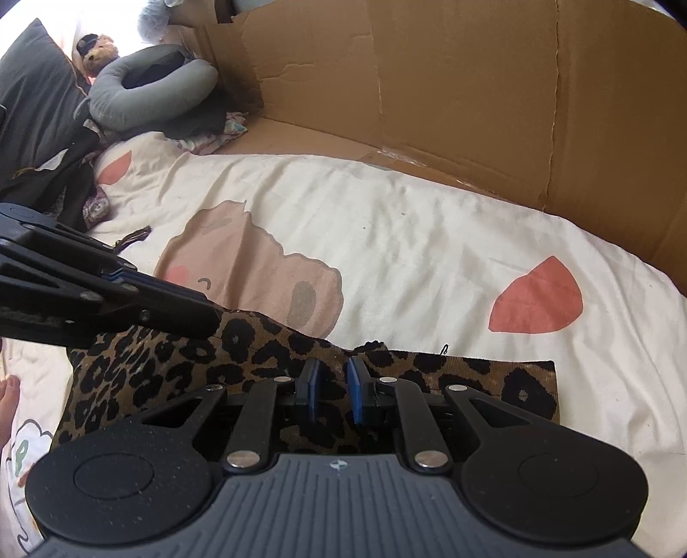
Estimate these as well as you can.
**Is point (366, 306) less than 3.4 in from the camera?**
No

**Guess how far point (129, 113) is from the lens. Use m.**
About 0.405 m from the camera.

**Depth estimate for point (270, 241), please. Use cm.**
The camera is 26.1 cm from point (270, 241).

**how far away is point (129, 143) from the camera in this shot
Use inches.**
Approximately 16.1 in.

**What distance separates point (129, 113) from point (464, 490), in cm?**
About 63.4 cm.

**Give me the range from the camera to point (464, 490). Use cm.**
Looks like 4.6 cm.

